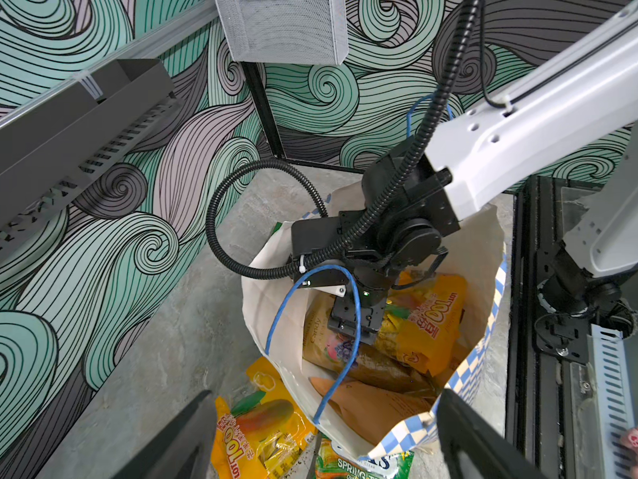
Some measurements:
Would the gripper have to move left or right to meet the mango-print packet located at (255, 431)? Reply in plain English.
The mango-print packet located at (255, 431)? left.
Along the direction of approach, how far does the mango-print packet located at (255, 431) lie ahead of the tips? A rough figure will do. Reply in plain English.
173 millimetres or so.
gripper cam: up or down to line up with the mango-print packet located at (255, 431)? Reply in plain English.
Direction: down.
